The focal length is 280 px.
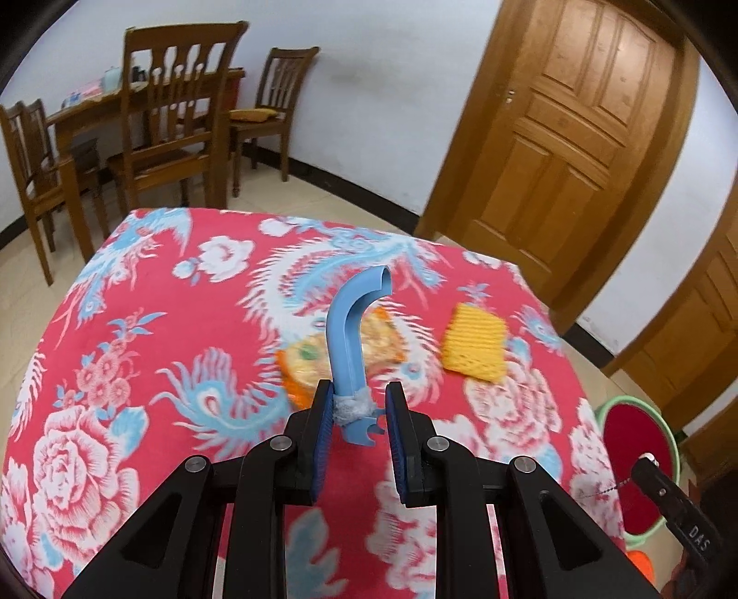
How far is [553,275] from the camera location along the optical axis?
51.87 inches

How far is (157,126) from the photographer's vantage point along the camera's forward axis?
573mm

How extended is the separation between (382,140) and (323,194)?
51.1 cm

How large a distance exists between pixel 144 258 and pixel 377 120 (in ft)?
4.712

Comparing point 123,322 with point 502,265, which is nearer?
point 123,322

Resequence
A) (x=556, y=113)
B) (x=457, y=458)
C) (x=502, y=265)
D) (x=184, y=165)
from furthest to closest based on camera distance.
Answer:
(x=556, y=113), (x=184, y=165), (x=502, y=265), (x=457, y=458)

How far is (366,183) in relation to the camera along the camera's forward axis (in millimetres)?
1506

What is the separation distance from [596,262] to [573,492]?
134.1 centimetres

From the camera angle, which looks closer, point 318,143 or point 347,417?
point 347,417

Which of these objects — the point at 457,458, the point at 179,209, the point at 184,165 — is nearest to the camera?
the point at 457,458

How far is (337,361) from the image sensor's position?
0.376 feet

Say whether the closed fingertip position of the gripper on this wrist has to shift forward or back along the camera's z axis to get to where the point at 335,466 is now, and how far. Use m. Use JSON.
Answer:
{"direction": "forward", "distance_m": 0.026}

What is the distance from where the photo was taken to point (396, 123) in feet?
3.958

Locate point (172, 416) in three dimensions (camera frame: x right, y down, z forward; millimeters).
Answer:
(-124, 66, 147)

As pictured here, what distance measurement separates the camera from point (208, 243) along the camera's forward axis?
266 millimetres

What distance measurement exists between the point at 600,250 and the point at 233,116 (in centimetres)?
206.2

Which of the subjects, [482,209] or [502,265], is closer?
[502,265]

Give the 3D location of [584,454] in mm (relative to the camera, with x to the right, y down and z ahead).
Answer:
(220, 138, 194)

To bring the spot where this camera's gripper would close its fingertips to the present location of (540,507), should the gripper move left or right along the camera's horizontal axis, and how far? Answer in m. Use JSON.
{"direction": "right", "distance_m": 0.043}

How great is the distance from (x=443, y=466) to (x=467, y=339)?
7.47 inches

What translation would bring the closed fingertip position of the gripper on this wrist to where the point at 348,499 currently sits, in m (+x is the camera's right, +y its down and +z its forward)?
(-0.008, 0.075, 0.014)

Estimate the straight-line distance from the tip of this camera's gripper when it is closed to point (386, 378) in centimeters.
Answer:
8.3

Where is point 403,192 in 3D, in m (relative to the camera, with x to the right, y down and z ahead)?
(0.217, -0.660, 1.422)

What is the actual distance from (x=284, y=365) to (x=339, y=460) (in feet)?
0.231

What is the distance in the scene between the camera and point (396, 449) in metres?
0.083

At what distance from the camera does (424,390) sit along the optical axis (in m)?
0.212

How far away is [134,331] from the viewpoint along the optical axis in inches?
6.90
